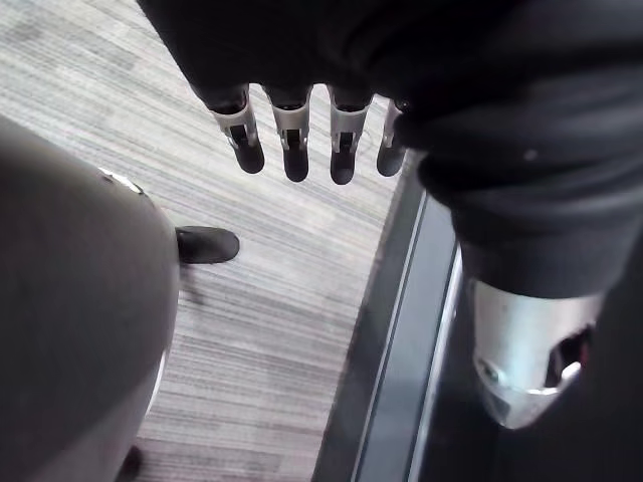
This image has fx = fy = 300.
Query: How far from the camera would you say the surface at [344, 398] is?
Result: It's 64 cm away.
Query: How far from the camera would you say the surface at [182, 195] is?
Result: It's 53 cm away.
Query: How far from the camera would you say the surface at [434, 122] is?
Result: It's 6 cm away.
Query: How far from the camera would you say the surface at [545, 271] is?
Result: It's 7 cm away.
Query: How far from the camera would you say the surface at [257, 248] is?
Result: It's 58 cm away.
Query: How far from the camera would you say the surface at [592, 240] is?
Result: It's 6 cm away.
